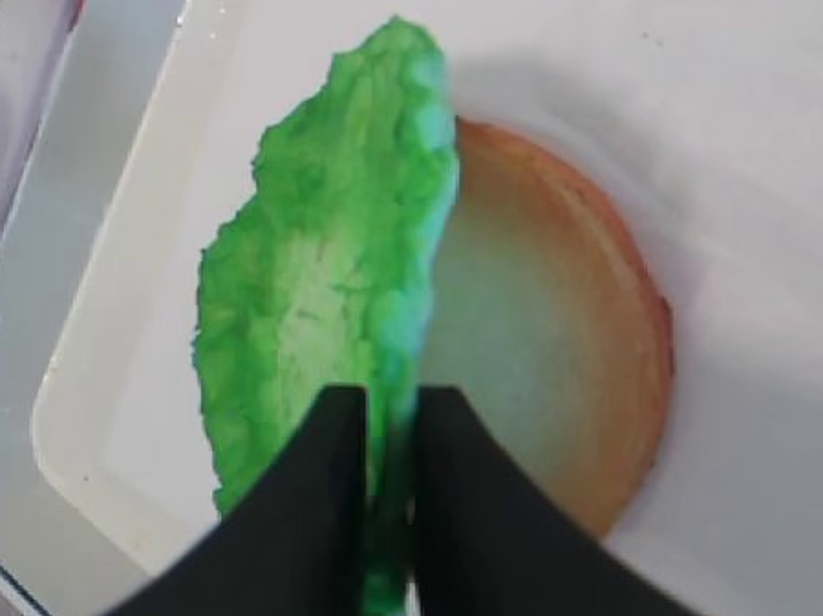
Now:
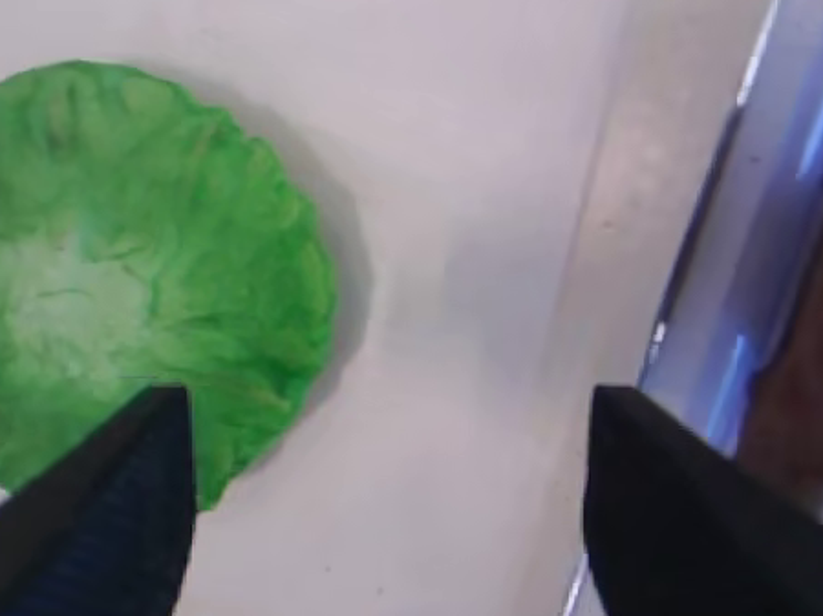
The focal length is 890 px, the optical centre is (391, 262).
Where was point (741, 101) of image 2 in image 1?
out of view
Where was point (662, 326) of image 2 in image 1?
out of view
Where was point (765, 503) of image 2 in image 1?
on the gripper
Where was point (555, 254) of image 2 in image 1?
out of view
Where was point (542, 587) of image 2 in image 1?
out of view
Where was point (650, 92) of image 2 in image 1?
out of view
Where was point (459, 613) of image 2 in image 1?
out of view
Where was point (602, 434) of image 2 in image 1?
on the gripper
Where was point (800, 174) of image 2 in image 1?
out of view
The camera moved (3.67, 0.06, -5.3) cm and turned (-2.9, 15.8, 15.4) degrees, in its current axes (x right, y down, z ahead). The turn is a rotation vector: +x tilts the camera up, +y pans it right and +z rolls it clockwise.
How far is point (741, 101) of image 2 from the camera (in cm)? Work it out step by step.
Same point in image 1: out of view, so can't triangulate
Depth ~ 21.6 cm
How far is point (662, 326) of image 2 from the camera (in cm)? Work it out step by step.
Same point in image 1: out of view, so can't triangulate
Depth ~ 23.0 cm
